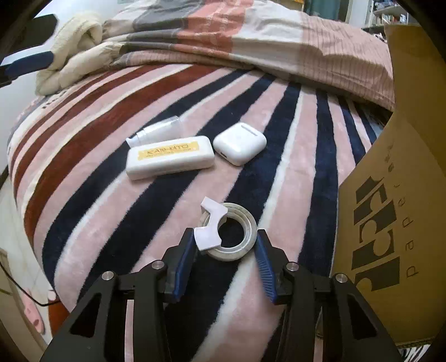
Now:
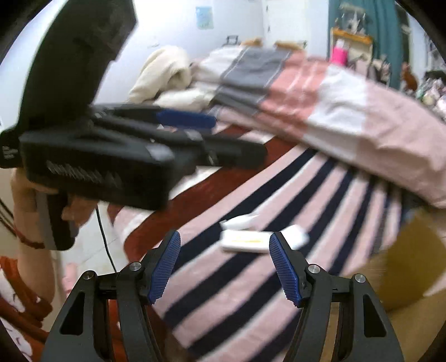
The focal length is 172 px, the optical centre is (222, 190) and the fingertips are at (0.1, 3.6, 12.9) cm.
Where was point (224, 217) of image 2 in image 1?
[131, 136]
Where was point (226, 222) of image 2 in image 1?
[133, 137]
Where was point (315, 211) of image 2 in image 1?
[264, 112]
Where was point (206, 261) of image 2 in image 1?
[109, 206]
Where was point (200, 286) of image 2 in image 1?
[103, 252]
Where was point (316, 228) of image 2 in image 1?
[272, 128]
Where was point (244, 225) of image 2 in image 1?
[161, 135]
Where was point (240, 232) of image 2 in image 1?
[155, 144]
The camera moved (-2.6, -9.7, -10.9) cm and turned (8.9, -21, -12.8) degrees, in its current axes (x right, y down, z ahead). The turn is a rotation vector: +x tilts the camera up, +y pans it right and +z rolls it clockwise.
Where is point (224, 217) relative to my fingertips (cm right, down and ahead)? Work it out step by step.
Match in image 1: (131, 136)
Lens distortion: too large to triangulate
Estimated depth ≈ 31.9 cm
Right of the camera = (x - centre x) · depth / focal length = (224 - 222) · 31.9 / 172 = 0.4 cm
Down from the camera = (y - centre y) · depth / focal length = (217 - 190) · 31.9 / 172 = 5.0 cm
Offset = (right, down, depth) - fingertips = (0.4, 5.0, 31.9) - (0.1, 3.6, 12.9) = (0.3, 1.4, 19.0) cm
Between the fingers? no
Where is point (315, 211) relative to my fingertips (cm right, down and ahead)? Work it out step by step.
Match in image 1: (264, 112)
Lens distortion: too large to triangulate
Estimated depth ≈ 31.0 cm
Right of the camera ≈ 18.8 cm
Down from the camera ≈ 4.2 cm
Offset = (right, down, depth) - fingertips = (18.8, 4.2, 31.0) - (0.1, 3.6, 12.9) = (18.7, 0.6, 18.1) cm
Between the fingers? no
